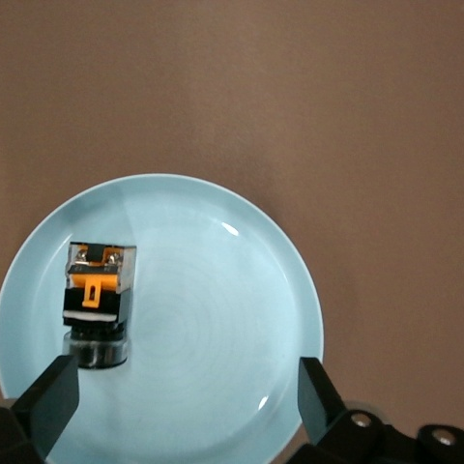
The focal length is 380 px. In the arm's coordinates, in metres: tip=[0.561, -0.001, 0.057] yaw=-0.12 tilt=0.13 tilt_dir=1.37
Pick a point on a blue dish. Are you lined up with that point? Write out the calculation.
Blue dish: at (224, 319)
Going straight down, the gripper lands at: (194, 343)
Error right in the picture ≈ 0.018 m
Error up in the picture ≈ 0.014 m
Picture right, in the arm's axes = (cos(yaw), sin(yaw)) = (cos(-0.12), sin(-0.12)) = (0.993, -0.120)
Picture up, in the arm's axes = (-sin(yaw), cos(yaw)) = (0.120, 0.993)
Move = error right · picture right + error up · picture up = 0.018 · (0.993, -0.120) + 0.014 · (0.120, 0.993) = (0.020, 0.012) m
New position = tip + move = (0.561, -0.001) + (0.020, 0.012) = (0.581, 0.011) m
Length of the move = √(0.020² + 0.012²) = 0.023 m
Lined up (within 0.02 m)? 0.023 ≥ 0.02, so no
